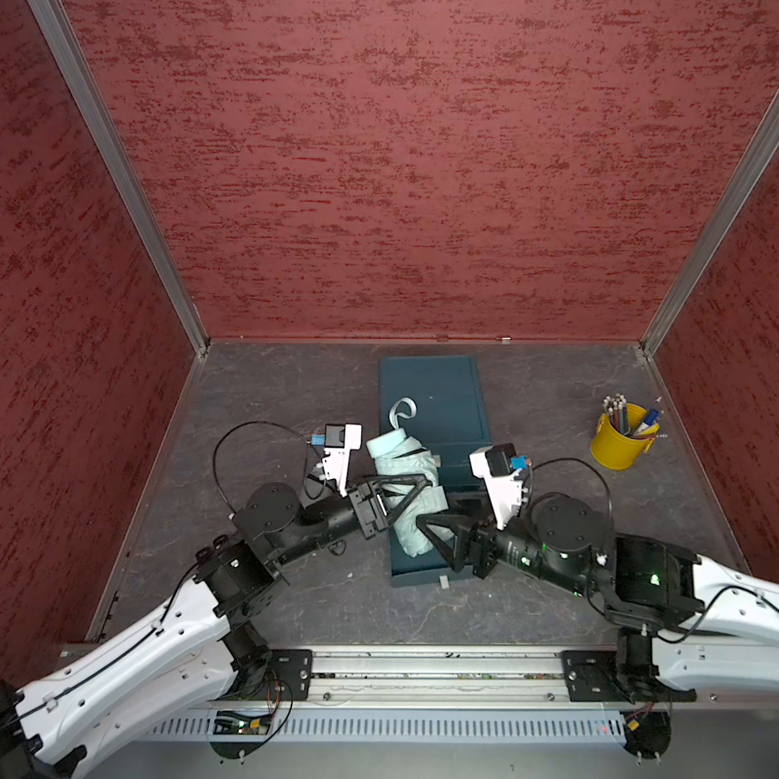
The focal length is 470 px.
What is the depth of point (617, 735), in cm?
71.2
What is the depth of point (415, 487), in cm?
60.8
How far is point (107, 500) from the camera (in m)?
0.888
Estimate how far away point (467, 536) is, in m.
0.524
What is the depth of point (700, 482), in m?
1.028
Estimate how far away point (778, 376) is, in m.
0.849
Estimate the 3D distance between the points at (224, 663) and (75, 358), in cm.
55.5
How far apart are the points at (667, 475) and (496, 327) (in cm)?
52.2
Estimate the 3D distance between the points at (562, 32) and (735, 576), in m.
0.795
